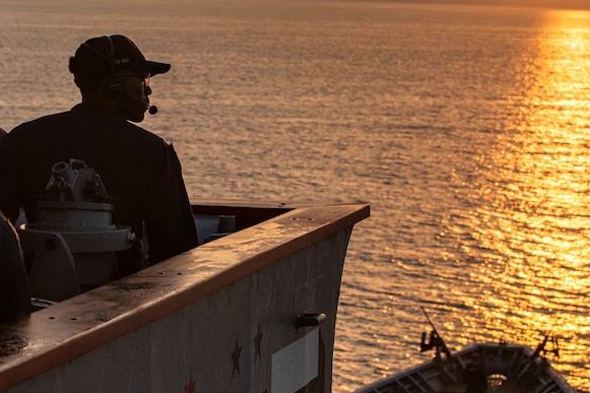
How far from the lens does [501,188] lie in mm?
78564

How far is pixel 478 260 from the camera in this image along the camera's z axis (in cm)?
5802

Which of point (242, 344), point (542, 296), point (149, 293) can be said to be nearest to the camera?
point (149, 293)

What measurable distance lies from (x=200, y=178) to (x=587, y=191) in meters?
23.5

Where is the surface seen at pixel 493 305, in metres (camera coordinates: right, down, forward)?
(7.32, 4.01, 50.64)

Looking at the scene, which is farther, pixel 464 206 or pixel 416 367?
pixel 464 206

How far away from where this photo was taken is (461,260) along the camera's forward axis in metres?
57.4

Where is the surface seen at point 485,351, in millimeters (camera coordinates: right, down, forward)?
(5064, 4119, 36383)

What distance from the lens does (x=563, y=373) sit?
4261cm

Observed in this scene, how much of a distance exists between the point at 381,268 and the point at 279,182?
1908 centimetres

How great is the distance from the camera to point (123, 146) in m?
5.64

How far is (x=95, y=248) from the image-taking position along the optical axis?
5.01m

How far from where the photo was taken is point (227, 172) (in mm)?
74430

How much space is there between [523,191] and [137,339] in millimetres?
75569

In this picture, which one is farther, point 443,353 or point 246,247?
point 443,353

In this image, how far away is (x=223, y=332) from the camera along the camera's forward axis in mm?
5094

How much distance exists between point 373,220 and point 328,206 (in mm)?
58556

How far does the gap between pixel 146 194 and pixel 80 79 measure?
0.57m

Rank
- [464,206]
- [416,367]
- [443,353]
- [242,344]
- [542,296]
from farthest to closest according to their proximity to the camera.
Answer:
1. [464,206]
2. [542,296]
3. [443,353]
4. [416,367]
5. [242,344]

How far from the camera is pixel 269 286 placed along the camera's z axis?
5.66 metres

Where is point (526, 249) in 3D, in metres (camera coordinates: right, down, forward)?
(10.43, 2.37, 61.63)

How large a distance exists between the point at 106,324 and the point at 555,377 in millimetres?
32494

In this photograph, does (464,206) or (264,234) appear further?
(464,206)
